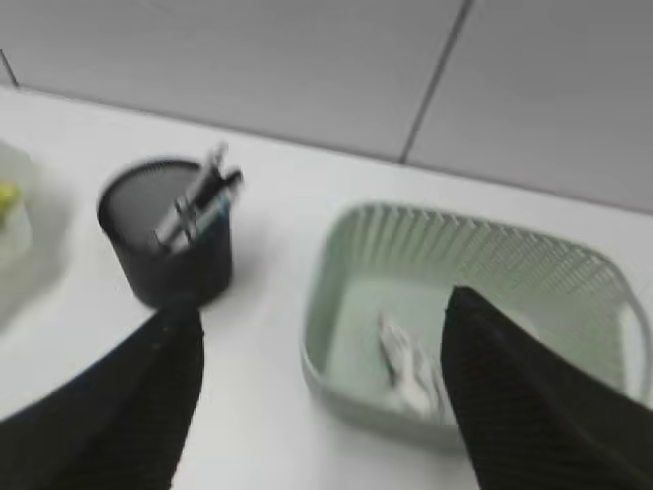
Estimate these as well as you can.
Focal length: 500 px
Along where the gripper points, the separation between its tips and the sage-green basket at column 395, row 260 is 23.9 cm.
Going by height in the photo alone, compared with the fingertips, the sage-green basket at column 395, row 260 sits higher.
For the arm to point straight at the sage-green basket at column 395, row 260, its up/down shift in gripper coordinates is 11.0 cm down.
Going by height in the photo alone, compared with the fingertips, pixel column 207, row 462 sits lower.
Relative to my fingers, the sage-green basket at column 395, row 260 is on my right.
